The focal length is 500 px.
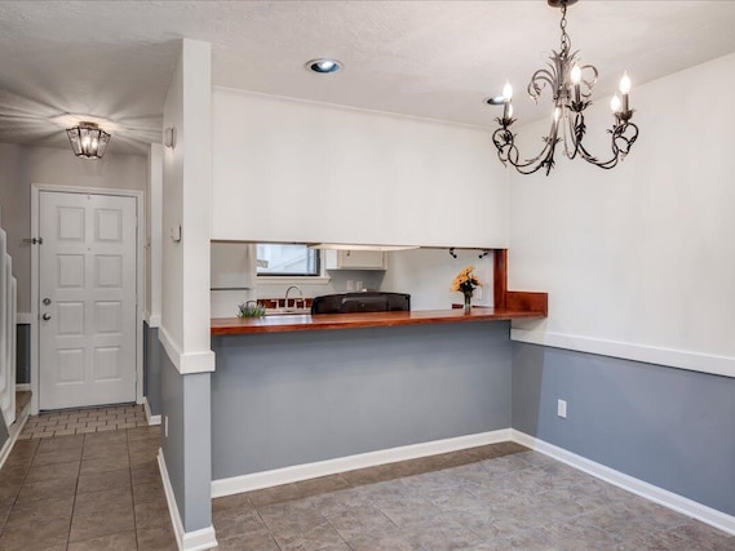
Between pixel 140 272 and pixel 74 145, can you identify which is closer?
pixel 74 145

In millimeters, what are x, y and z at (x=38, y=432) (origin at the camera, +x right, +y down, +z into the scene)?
(-2661, 1274, 4047)

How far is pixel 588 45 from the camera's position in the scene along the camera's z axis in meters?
2.40

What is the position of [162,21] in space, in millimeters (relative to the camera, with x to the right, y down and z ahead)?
(-892, -1105, 2177)

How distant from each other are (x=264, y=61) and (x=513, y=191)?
2.15 metres

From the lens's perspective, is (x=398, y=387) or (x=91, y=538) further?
(x=398, y=387)

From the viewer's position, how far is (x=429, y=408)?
3623 millimetres

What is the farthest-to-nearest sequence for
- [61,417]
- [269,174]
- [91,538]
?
[61,417]
[269,174]
[91,538]

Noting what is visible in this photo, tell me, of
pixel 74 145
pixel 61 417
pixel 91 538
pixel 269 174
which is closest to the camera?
pixel 91 538

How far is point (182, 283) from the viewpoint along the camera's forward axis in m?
2.42

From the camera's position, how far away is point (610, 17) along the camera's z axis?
2.13 meters

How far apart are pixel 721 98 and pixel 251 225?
262 centimetres

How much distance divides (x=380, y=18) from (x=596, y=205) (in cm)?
190

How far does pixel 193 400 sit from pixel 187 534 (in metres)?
0.64

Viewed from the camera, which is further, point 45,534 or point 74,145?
point 74,145

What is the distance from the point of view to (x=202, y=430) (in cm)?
243

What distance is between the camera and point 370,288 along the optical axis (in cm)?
532

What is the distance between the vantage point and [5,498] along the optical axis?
9.47 feet

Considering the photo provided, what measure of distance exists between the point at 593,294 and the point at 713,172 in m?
0.98

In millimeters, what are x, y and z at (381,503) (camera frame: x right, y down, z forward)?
(81, 1298, 2846)

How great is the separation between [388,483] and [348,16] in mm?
2607

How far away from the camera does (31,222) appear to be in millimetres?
4563

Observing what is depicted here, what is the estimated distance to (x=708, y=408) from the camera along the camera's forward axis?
8.70 ft
